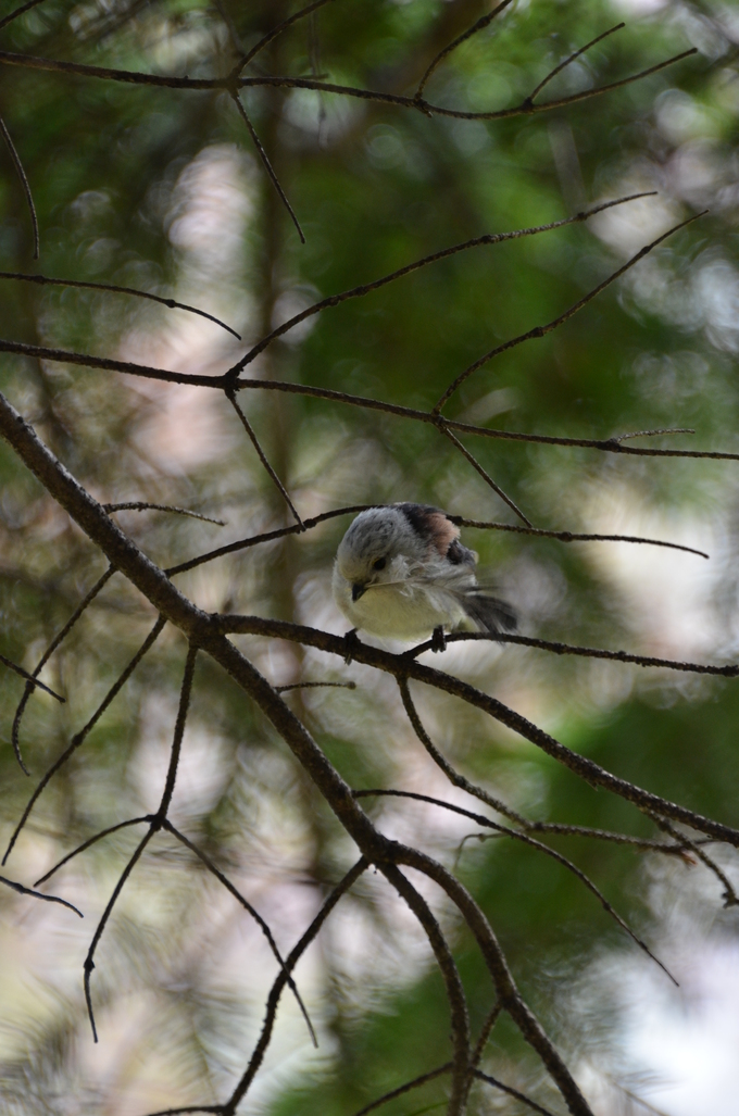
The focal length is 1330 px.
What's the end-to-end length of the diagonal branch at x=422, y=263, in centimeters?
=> 19.3 centimeters
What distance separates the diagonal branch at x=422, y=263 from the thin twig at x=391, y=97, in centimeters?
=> 6.6 centimeters
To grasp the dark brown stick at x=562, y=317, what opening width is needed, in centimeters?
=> 0.3 centimeters
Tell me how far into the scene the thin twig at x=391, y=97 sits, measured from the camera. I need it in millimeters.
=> 528 millimeters
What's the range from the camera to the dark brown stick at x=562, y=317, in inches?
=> 21.8 inches
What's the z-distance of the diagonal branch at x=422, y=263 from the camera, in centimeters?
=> 54.2 centimeters
